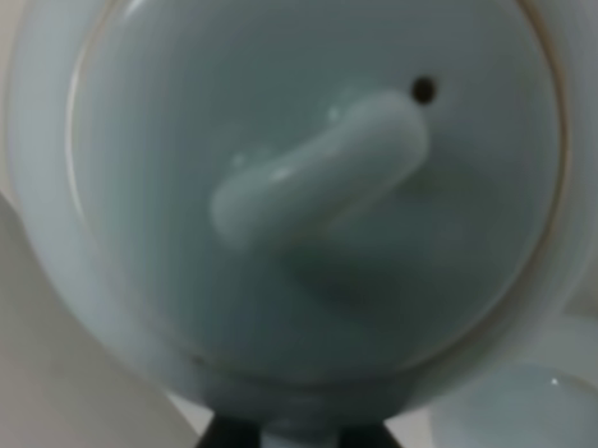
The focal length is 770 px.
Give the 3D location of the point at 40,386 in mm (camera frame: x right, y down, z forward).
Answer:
(-119, 75, 357)

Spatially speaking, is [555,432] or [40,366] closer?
[555,432]

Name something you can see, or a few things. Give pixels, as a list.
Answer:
- blue porcelain teapot (320, 181)

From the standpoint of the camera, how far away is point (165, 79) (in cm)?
8.2

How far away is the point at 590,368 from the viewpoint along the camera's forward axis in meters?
0.19

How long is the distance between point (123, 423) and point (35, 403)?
0.04 m

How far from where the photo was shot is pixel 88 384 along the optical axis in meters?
0.36

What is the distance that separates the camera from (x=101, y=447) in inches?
14.14

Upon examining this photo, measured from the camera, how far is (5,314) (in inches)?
14.14

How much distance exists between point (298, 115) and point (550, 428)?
5.42 inches

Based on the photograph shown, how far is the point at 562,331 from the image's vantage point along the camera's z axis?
19.4cm

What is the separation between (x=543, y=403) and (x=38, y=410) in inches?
9.70

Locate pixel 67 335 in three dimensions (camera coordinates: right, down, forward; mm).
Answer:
(-109, 52, 364)

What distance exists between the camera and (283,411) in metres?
0.09

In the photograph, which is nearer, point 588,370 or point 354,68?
point 354,68

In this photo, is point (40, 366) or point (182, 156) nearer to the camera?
point (182, 156)

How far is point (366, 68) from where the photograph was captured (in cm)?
8.2
